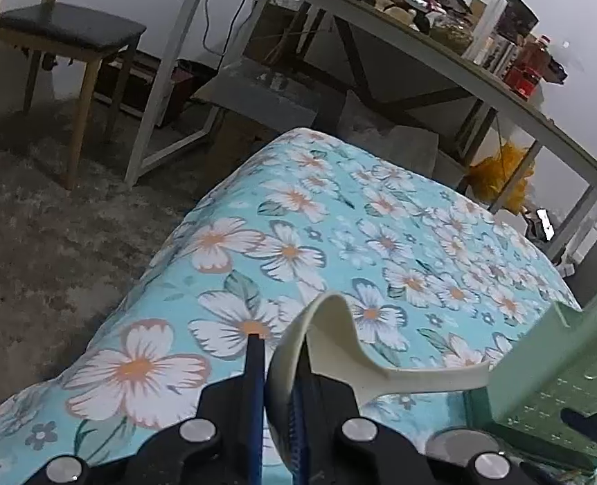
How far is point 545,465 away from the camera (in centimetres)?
26.6

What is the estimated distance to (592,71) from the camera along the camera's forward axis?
1.74 meters

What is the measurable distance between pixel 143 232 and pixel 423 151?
3.218 feet

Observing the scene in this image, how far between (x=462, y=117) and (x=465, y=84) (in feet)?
3.42

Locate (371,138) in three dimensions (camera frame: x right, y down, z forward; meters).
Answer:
(0.229, -0.321, 1.284)

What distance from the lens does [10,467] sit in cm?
13.5

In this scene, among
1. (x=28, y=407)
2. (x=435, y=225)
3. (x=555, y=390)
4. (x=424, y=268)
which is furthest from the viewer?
(x=435, y=225)

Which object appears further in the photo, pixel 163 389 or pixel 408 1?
pixel 408 1

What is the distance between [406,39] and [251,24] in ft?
2.51

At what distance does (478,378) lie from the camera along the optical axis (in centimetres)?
17.6

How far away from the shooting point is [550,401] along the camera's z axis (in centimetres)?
24.4

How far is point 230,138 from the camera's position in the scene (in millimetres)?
1186

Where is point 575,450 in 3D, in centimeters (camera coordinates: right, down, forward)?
(23.5, 17.0, 26.9)

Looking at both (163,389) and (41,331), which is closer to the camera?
(163,389)

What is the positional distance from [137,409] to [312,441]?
0.13 m

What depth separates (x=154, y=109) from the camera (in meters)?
1.06

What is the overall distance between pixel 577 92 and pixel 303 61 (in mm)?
1474

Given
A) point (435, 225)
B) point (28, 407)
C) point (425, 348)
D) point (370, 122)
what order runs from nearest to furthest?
point (28, 407) < point (425, 348) < point (435, 225) < point (370, 122)

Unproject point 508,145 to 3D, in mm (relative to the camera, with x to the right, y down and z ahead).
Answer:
(1016, -464, 1841)

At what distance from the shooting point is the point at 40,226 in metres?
0.88

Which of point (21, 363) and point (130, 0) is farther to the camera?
point (130, 0)

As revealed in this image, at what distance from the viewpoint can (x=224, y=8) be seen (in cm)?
185.9

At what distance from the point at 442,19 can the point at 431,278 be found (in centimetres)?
99.8
